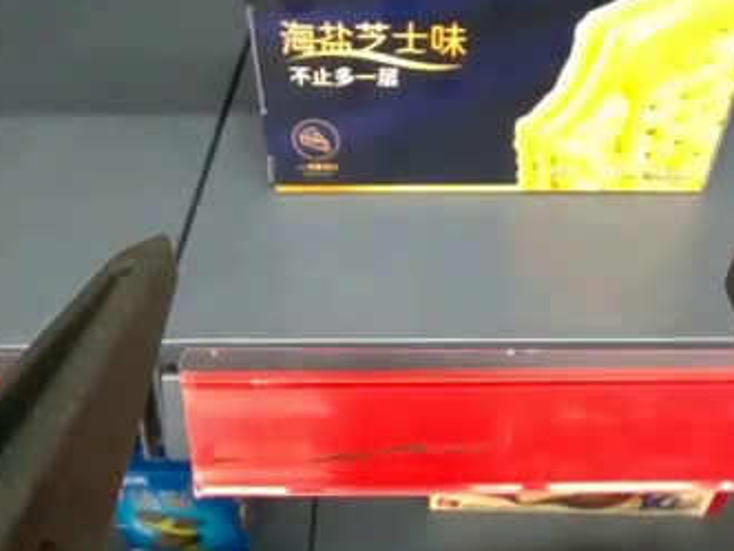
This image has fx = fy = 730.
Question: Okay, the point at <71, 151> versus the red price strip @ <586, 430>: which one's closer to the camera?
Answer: The red price strip @ <586, 430> is the nearer one.

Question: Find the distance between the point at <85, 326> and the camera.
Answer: 10.2 centimetres or so.

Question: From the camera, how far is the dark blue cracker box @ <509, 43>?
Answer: Estimated at 24.5 centimetres.

